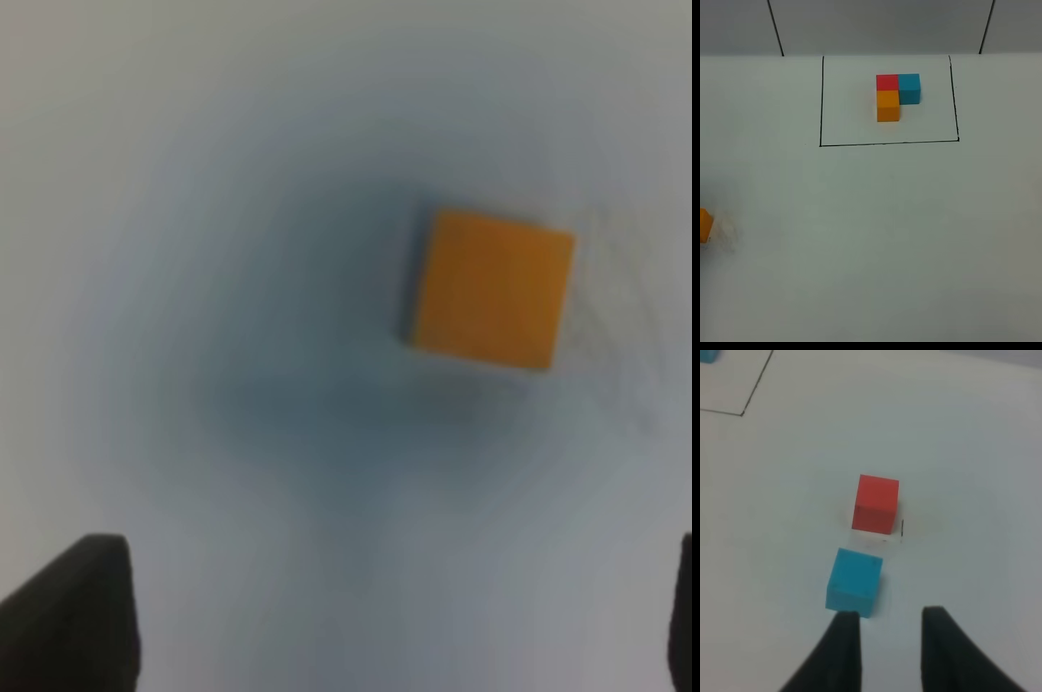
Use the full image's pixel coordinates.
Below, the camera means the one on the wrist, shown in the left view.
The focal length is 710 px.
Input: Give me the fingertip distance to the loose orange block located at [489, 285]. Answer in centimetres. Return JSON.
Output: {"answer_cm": 16.4}
